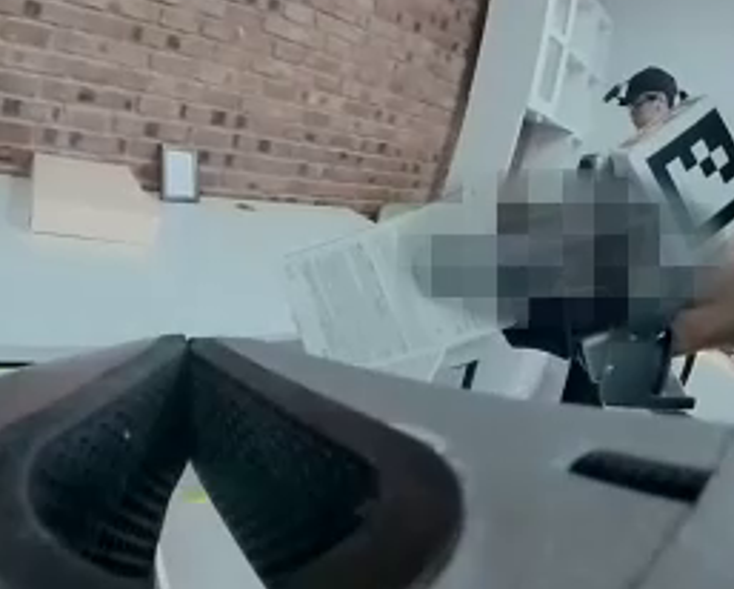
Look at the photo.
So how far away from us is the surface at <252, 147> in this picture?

4.0 ft

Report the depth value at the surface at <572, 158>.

7.8 ft

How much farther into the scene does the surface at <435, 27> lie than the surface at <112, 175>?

2.4 ft

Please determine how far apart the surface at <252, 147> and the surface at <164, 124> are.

1.0 ft

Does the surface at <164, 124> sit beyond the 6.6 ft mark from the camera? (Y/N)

N

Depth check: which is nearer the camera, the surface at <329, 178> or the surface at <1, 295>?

The surface at <1, 295>

